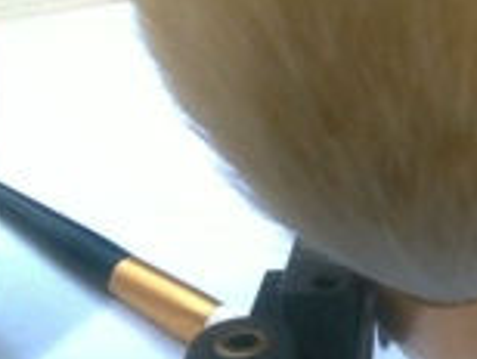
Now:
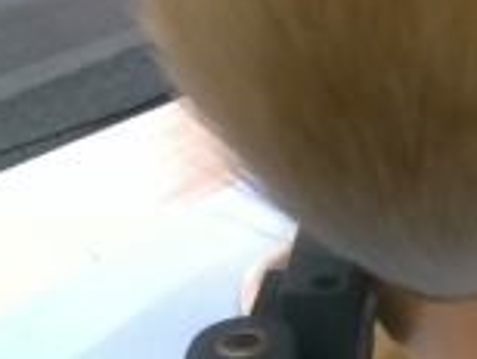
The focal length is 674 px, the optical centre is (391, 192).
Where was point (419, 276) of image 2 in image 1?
on the gripper
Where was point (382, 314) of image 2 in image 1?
on the gripper
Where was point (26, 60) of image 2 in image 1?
out of view
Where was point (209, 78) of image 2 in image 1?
on the gripper
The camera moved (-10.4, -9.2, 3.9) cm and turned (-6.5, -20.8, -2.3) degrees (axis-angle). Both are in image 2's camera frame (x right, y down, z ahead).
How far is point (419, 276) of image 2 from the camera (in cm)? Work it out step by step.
Match in image 1: it moves with the camera, so can't triangulate
Depth: about 6.5 cm
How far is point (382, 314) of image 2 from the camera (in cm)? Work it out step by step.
Match in image 1: it moves with the camera, so can't triangulate
Depth: about 9.0 cm
